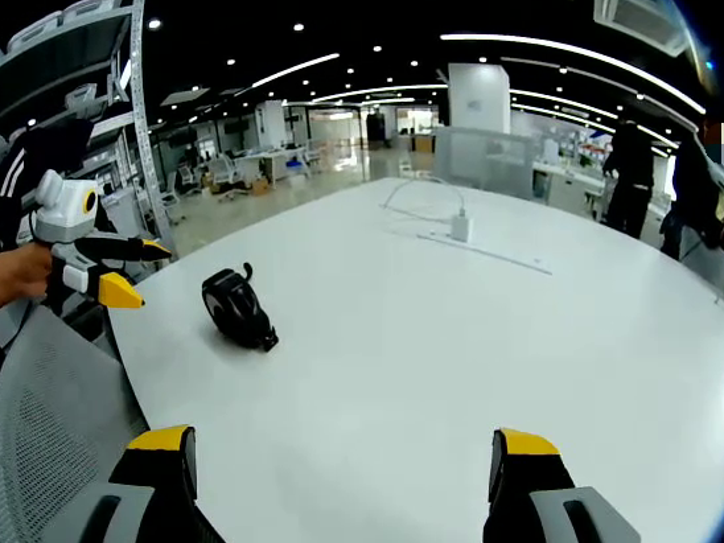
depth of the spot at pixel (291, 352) That's 308 mm.
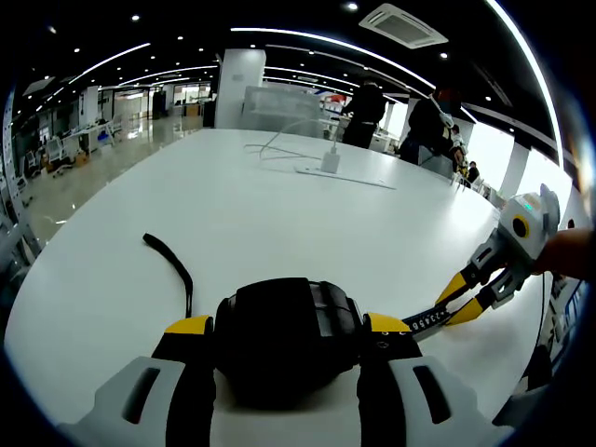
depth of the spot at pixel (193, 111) That's 4404 mm.
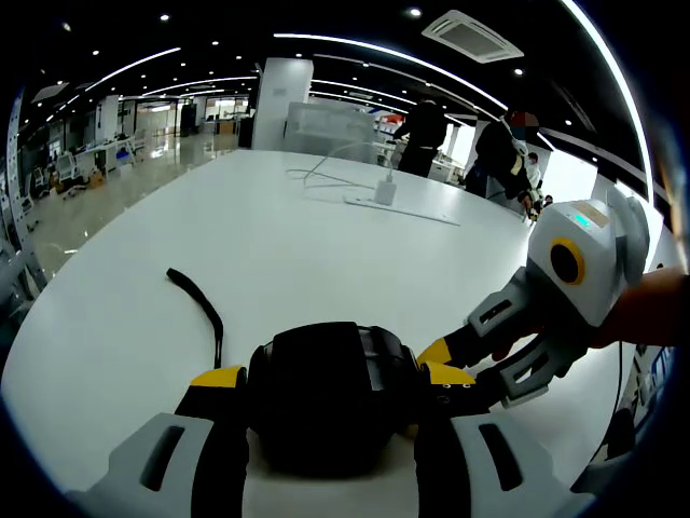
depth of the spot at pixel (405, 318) That's 221 mm.
